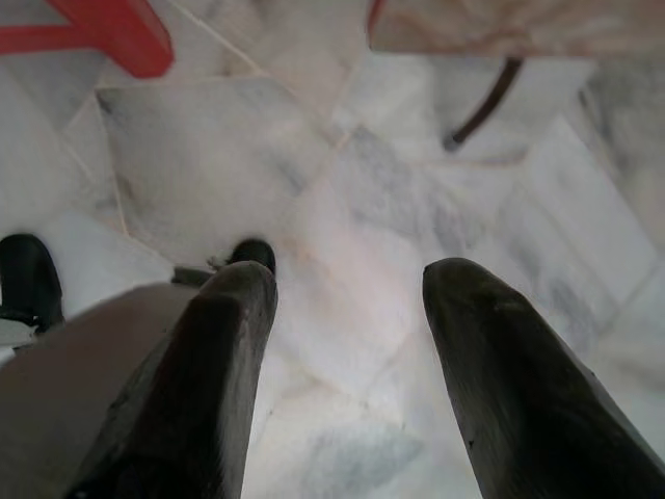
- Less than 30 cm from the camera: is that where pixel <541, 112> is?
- no
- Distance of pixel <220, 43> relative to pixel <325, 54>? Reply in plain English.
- As the crow flies, pixel <325, 54> to pixel <220, 43> is 15.6 cm.
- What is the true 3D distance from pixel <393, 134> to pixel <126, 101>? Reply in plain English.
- The distance of pixel <393, 134> from pixel <126, 101> is about 40.1 cm.
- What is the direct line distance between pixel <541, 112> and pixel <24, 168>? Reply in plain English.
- The real-world distance between pixel <541, 112> and pixel <24, 168> is approximately 79.9 cm.
